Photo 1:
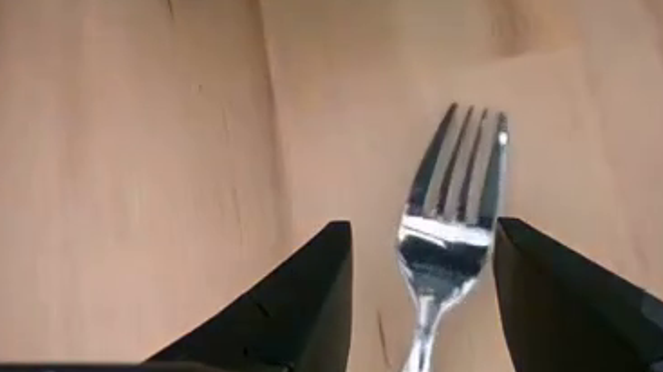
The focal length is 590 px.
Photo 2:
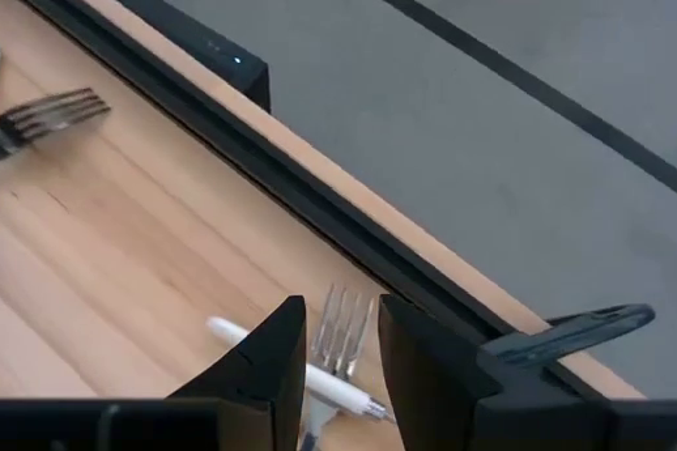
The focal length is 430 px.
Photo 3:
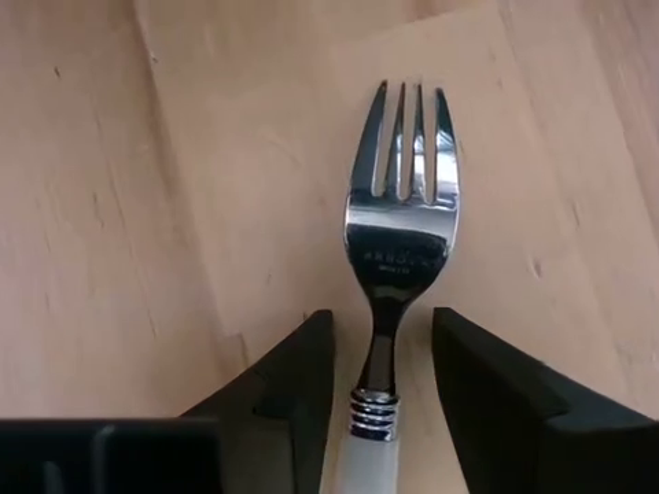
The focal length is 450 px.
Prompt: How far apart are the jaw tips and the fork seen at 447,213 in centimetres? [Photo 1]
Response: ~4.2 cm.

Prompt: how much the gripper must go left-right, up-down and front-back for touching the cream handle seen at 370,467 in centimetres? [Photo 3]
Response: Left by 0.6 cm, down by 1.4 cm, back by 3.0 cm.

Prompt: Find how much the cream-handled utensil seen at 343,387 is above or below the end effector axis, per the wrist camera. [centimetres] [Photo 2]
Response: Down by 8.6 cm.

